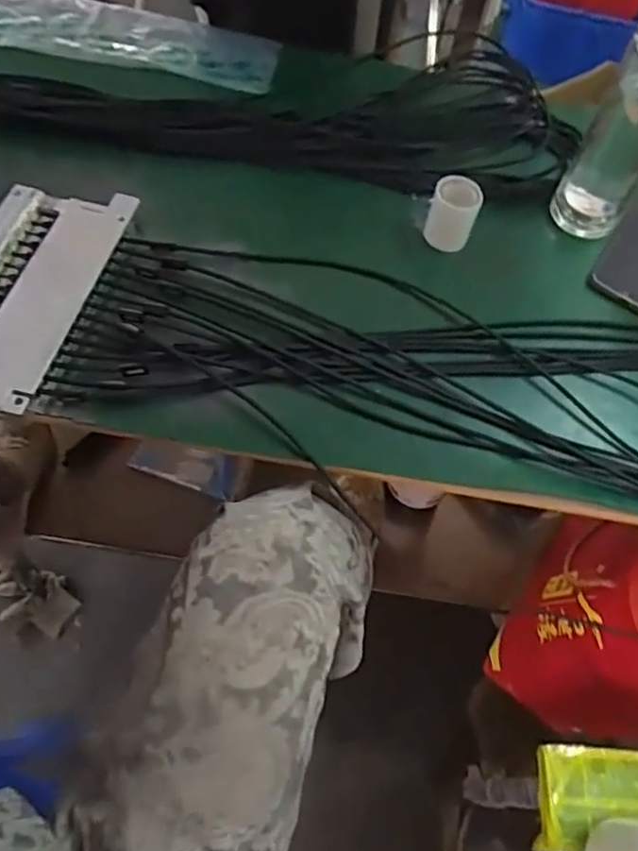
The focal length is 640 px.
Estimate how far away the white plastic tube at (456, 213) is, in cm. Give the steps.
Endpoints: (466, 177), (437, 250)
Actual size: about 7.2 cm
Size in the image = sqrt((466 - 437)^2 + (250 - 177)^2) = 79 px
Distance from the camera = focal length * actual size / size in the image = 640 * 7.2 / 79 = 58.3 cm
